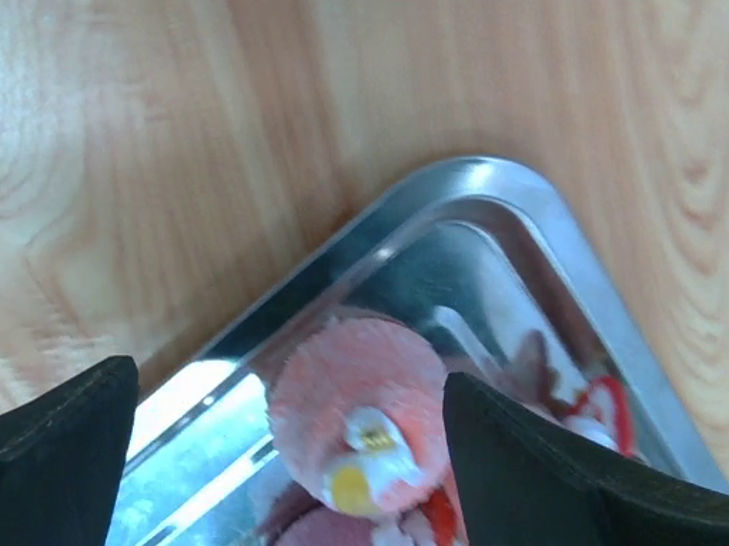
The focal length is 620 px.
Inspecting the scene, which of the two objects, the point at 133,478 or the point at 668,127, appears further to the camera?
the point at 668,127

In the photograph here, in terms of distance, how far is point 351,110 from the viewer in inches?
6.50

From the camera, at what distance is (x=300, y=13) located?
0.15 metres

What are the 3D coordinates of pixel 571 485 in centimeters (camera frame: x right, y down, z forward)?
(2.7, 2.8, 8.4)

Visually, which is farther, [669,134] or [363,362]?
[669,134]

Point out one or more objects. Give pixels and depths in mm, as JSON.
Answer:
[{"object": "fuzzy pink sweet", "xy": [361, 398], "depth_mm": 144}]

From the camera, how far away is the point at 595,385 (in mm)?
201

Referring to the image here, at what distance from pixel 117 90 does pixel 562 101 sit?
12.2 cm

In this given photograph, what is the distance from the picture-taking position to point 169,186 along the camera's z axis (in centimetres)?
15.5

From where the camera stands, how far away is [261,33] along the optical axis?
6.00 inches

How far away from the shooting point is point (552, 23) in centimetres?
17.6

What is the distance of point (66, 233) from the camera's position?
0.15m

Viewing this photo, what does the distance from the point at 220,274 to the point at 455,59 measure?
3.36 inches

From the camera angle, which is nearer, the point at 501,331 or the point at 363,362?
the point at 363,362

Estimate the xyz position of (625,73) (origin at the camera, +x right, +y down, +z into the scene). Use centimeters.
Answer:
(7.4, -5.7, 18.8)

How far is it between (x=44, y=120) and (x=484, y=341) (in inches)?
5.53

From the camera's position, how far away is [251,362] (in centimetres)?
17.4

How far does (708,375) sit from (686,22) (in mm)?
122
